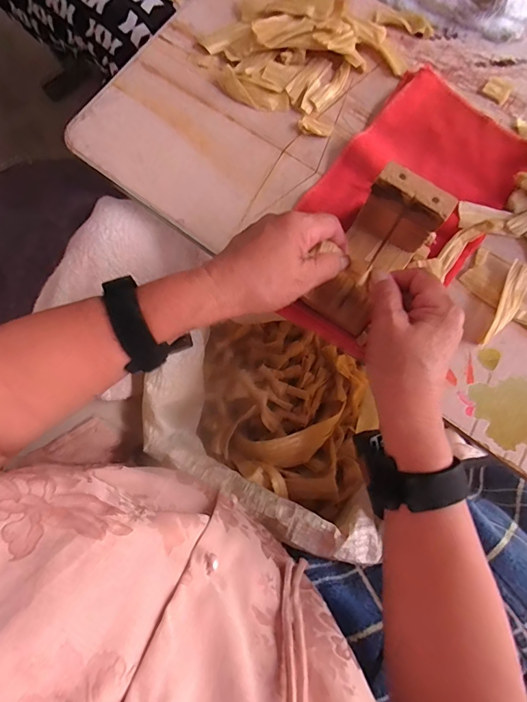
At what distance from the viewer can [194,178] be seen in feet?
1.264

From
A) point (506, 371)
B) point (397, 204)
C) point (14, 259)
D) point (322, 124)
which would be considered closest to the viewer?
point (397, 204)

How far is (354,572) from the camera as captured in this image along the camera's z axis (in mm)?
403

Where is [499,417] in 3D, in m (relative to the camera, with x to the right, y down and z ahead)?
(0.204, 0.058, 0.344)

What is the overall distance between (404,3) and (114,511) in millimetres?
544

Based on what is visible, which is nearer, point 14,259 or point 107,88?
point 107,88

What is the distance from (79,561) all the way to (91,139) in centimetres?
38.1

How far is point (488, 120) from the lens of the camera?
0.387 meters

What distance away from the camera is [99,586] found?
0.175m

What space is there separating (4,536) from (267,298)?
0.656 ft

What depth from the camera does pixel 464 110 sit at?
385 mm

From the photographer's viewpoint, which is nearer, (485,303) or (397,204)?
(397,204)

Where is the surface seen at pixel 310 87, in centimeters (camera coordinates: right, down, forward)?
(4.6, -26.0, 39.3)

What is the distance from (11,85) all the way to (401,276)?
3.529 feet

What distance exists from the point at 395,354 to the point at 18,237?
0.639 meters

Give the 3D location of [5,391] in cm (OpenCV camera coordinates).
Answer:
(-16.6, 2.6, 25.6)

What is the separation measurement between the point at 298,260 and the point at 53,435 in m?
0.293

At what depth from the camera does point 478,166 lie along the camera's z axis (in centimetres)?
37.9

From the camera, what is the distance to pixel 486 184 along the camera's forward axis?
377mm

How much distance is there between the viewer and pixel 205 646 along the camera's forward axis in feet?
0.627

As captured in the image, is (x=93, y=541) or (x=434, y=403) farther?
(x=434, y=403)

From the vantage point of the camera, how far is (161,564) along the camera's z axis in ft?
0.683

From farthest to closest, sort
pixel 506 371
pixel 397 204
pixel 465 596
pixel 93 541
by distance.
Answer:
pixel 506 371 → pixel 397 204 → pixel 465 596 → pixel 93 541
